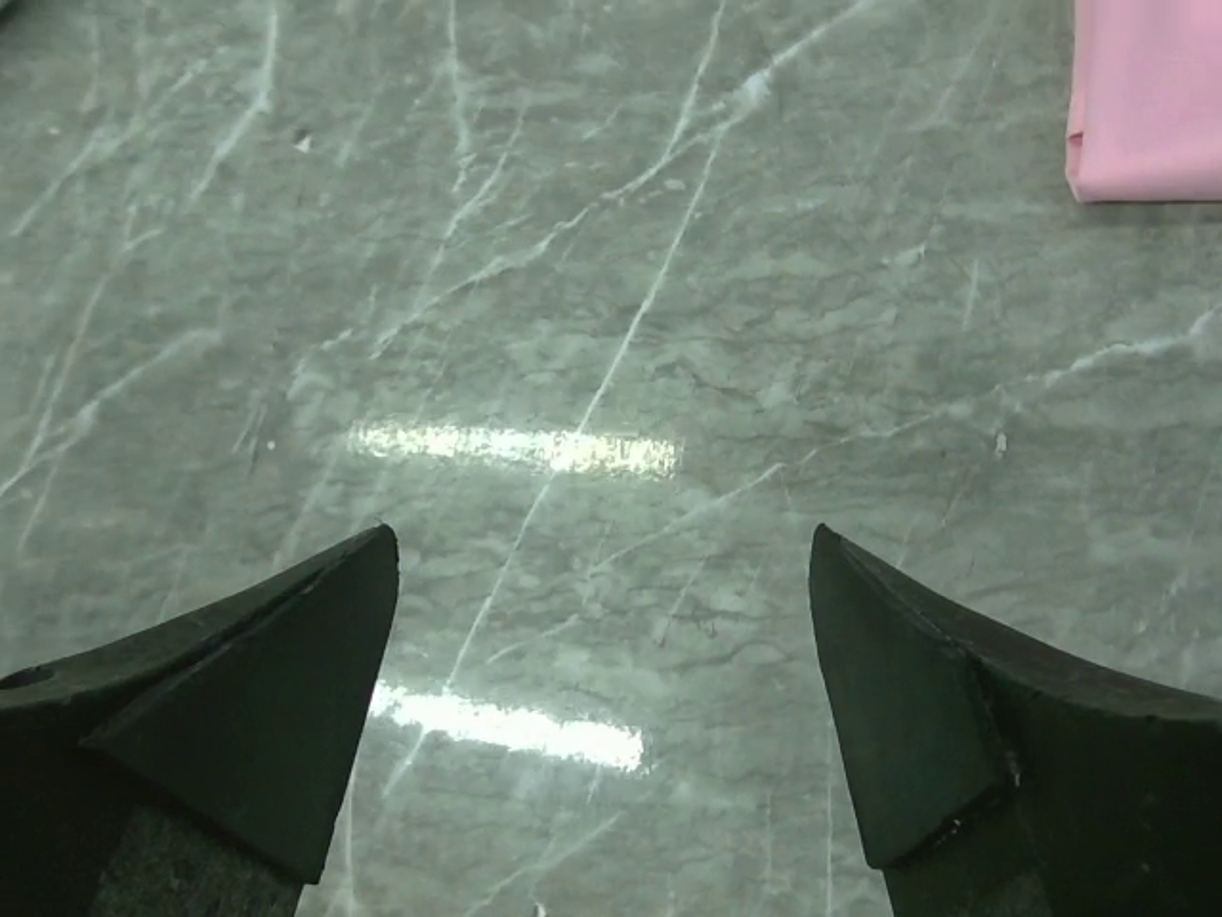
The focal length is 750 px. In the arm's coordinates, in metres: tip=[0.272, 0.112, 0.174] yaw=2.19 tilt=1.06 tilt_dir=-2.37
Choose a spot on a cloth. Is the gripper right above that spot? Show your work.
Cloth: pixel (1142, 142)
Spot straight below the gripper: (727, 564)
Error right in the picture ~ 0.156 m
Error up in the picture ~ 0.146 m
Picture right, in the arm's axes = (cos(yaw), sin(yaw)) = (cos(2.19), sin(2.19)) = (-0.580, 0.814)
Picture up, in the arm's axes = (-sin(yaw), cos(yaw)) = (-0.814, -0.580)
Move = error right * picture right + error up * picture up = 0.156 * (-0.580, 0.814) + 0.146 * (-0.814, -0.580) = (-0.209, 0.042) m
Goal = tip + move = (0.272, 0.112) + (-0.209, 0.042) = (0.063, 0.154) m
Distance to move = sqrt((-0.209)**2 + 0.042**2) = 0.213 m
Lined up (within 0.02 m)? 0.213 >= 0.02, so no
